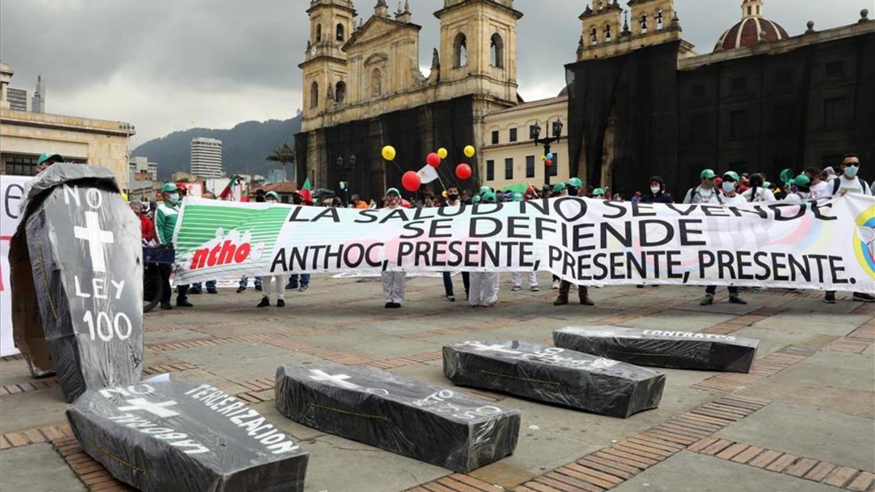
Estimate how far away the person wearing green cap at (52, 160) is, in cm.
660.5
